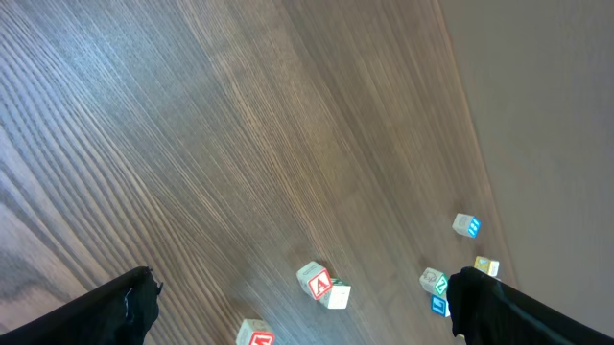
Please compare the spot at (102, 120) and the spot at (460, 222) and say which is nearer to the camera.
The spot at (102, 120).
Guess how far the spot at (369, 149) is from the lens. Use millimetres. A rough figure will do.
438 millimetres.
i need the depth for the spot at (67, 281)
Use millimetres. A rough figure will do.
275 millimetres.
